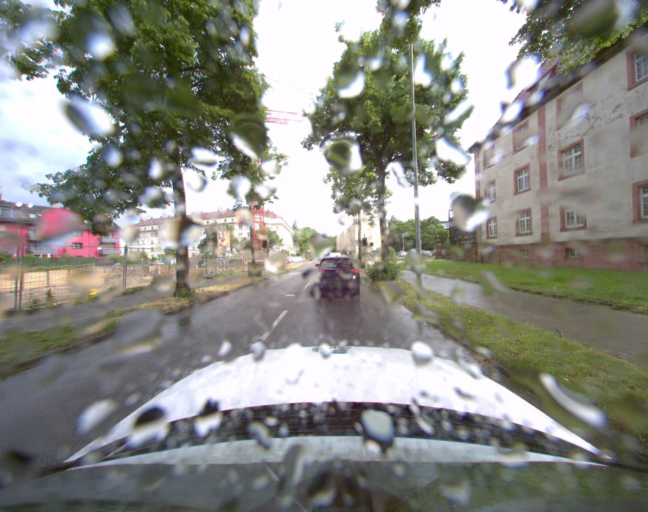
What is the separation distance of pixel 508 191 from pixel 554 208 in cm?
470

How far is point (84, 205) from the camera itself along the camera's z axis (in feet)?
22.3

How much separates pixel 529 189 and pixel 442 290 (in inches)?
618

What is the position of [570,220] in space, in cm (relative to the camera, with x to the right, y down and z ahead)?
(1550, -213, 1552)

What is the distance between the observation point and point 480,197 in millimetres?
24178

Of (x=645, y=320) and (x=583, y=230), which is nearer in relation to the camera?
(x=645, y=320)

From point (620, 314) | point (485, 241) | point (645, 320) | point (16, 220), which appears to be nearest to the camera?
point (645, 320)

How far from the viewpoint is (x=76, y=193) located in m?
6.82

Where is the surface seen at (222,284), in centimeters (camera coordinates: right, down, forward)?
(-577, 163, 1315)

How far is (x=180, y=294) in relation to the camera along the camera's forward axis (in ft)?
28.4

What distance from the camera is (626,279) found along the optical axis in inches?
322

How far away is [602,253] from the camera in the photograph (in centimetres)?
1353

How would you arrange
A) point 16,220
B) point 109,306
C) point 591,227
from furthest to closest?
point 16,220, point 591,227, point 109,306

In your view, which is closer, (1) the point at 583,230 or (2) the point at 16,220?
(1) the point at 583,230

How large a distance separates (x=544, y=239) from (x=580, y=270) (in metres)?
5.80

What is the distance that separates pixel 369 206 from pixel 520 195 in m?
12.5

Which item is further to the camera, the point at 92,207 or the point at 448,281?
the point at 448,281

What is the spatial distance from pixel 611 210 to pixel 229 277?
77.0 feet

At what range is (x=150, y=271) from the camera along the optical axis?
2316 inches

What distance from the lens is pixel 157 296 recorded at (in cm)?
964

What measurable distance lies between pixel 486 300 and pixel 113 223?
11547 millimetres

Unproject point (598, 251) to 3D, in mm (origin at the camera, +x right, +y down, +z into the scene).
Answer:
(15265, -167, 13698)

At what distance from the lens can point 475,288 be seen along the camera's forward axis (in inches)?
359
